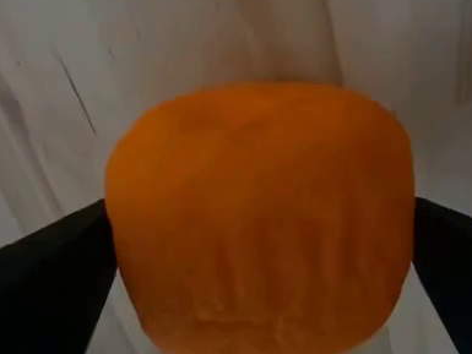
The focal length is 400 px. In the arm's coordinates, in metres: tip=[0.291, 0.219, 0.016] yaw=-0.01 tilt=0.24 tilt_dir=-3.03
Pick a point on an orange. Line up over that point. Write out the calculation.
Orange: pixel (259, 218)
Spot straight below the gripper: (273, 217)
Error right in the picture ≈ 0.000 m
Error up in the picture ≈ 0.016 m
Picture right, in the arm's axes = (cos(yaw), sin(yaw)) = (cos(-0.01), sin(-0.01)) = (1.000, -0.010)
Picture up, in the arm's axes = (-sin(yaw), cos(yaw)) = (0.010, 1.000)
Move = error right * picture right + error up * picture up = 0.000 * (1.000, -0.010) + 0.016 * (0.010, 1.000) = (0.000, 0.016) m
Target = tip + move = (0.291, 0.219) + (0.000, 0.016) = (0.291, 0.235) m
Length of the move = sqrt(0.000^2 + 0.016^2) = 0.016 m
Lined up to begin with (within 0.02 m)? 0.016 < 0.02, so yes
